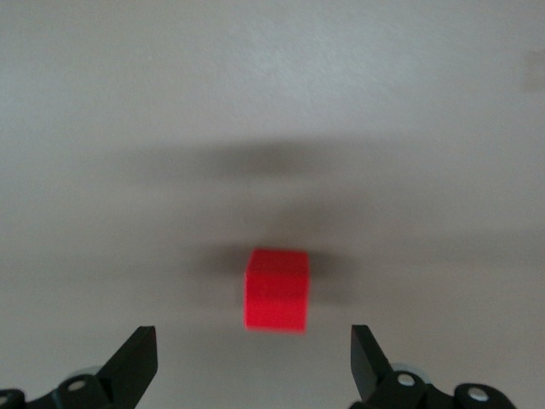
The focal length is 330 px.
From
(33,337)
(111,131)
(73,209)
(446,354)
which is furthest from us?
(33,337)

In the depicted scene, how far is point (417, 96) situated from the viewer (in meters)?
0.256

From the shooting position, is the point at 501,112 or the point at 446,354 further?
the point at 446,354

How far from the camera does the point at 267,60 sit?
254 millimetres

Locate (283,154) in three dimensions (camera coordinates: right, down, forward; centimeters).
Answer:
(0.7, -4.5, 27.5)

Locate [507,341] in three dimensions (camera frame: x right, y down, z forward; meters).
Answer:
(0.221, 0.127, 0.312)

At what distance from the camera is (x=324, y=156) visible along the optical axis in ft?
0.898

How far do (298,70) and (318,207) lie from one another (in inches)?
4.43

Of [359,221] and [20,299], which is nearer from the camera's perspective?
[359,221]

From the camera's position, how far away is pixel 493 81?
0.249 metres

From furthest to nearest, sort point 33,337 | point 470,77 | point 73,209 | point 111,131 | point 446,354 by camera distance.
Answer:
point 33,337 > point 446,354 > point 73,209 > point 111,131 > point 470,77

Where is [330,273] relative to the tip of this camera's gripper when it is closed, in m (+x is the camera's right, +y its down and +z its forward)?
(0.062, -0.002, 0.140)

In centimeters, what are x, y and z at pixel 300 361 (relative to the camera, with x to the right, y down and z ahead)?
(2.5, 15.5, 33.1)

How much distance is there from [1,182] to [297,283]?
27.8cm

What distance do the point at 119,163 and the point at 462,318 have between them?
342mm

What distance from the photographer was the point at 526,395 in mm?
329

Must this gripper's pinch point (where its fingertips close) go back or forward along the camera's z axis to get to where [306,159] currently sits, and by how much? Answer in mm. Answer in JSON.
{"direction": "forward", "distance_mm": 111}

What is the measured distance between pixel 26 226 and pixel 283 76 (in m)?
0.270

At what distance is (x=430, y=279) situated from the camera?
298mm

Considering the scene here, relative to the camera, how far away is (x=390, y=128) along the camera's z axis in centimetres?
26.4

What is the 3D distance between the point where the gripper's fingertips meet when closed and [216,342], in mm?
187

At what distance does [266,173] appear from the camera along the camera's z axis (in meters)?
0.280

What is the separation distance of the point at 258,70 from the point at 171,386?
32.6 cm

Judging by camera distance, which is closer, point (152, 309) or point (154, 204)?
point (154, 204)

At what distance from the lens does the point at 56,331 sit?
1.105 feet

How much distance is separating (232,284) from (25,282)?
0.205 metres

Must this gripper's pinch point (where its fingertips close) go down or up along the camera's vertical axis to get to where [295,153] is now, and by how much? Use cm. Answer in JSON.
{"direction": "up", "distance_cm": 10.7}
